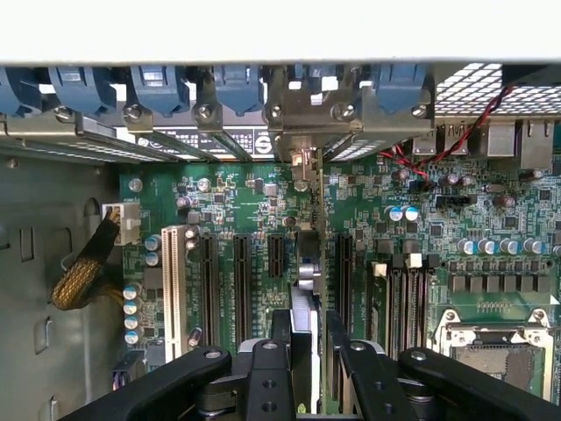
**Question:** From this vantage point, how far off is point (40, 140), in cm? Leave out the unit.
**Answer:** 10.6

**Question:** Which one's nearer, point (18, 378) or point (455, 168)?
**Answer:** point (18, 378)

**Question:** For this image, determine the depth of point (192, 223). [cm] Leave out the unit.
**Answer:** 20.9

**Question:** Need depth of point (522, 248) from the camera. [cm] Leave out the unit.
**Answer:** 21.0

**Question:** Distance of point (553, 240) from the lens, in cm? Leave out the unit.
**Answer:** 21.0

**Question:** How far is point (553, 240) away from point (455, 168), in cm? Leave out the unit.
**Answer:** 7.7

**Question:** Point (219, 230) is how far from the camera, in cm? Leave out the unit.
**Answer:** 21.0

